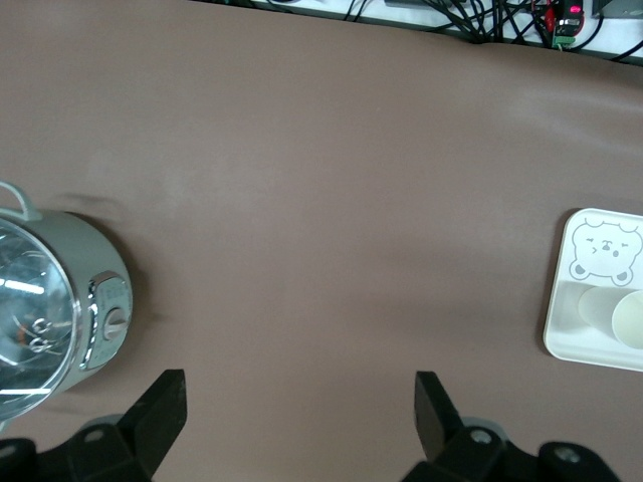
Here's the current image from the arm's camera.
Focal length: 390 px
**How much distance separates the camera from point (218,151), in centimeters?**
55.2

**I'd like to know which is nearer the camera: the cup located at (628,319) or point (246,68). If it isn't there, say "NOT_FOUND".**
cup located at (628,319)

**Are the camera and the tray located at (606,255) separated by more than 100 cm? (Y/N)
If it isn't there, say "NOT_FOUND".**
N

